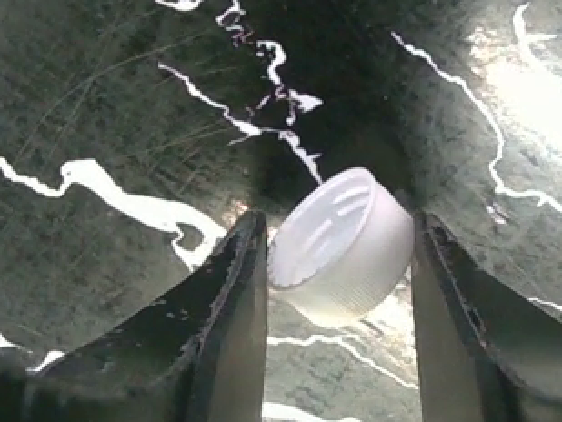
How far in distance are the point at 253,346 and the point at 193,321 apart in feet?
0.039

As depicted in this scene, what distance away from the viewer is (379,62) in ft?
0.472

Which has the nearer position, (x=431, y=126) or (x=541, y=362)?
(x=541, y=362)

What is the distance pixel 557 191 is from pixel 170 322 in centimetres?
9.6

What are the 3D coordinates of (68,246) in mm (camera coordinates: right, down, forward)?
(-48, 8, 171)

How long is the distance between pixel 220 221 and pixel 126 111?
0.104 feet

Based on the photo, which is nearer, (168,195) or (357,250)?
(357,250)

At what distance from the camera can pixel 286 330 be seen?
0.328 ft

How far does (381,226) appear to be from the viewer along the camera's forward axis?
0.134 metres

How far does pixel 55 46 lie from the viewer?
150mm

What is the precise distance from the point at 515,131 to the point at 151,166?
7.9cm

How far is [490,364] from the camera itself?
0.243ft

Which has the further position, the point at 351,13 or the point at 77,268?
the point at 77,268

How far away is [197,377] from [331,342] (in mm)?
102

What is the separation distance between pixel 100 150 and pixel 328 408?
84mm

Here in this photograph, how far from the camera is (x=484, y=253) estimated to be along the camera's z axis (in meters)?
0.160

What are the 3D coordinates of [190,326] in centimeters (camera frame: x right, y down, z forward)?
(-1.1, 1.4, 9.2)

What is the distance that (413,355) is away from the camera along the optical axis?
8.6 cm

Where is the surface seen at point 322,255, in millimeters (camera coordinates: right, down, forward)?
(8, 8, 131)

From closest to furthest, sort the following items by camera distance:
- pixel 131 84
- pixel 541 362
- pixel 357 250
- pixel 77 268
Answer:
pixel 541 362 → pixel 357 250 → pixel 131 84 → pixel 77 268

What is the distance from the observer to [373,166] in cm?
15.3

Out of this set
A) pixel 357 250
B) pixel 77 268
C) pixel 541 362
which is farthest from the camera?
pixel 77 268

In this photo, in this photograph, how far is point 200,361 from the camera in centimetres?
8.1
